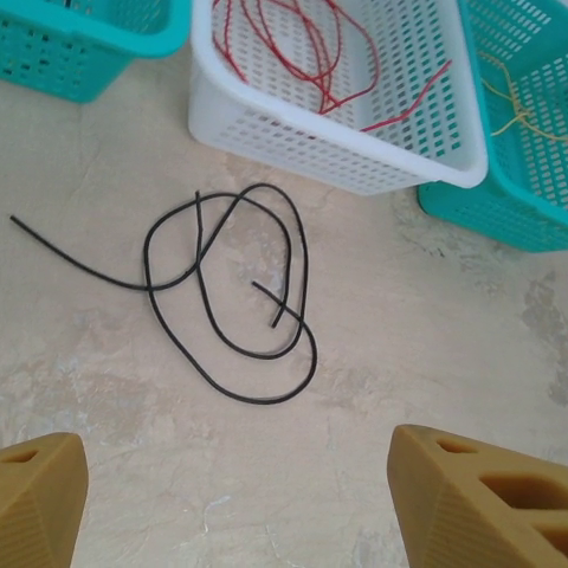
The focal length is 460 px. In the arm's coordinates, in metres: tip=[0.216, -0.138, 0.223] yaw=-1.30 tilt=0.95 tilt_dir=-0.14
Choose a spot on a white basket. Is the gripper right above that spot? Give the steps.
White basket: at (264, 118)
Spot straight below the gripper: (58, 459)
Offset right in the image ≈ 0.086 m
Offset up in the image ≈ 0.211 m
Image right, in the arm's axes = (cos(yaw), sin(yaw)) = (cos(-1.30), sin(-1.30)) = (0.267, -0.964)
Image up, in the arm's axes = (-sin(yaw), cos(yaw)) = (0.964, 0.267)
Move = offset right × image right + offset up × image up = 0.086 × (0.267, -0.964) + 0.211 × (0.964, 0.267) = (0.226, -0.027) m
Goal = tip + move = (0.216, -0.138) + (0.226, -0.027) = (0.442, -0.165) m
Distance to move = √(0.226² + (-0.027)²) = 0.228 m
Lined up (within 0.02 m)? 0.228 ≥ 0.02, so no
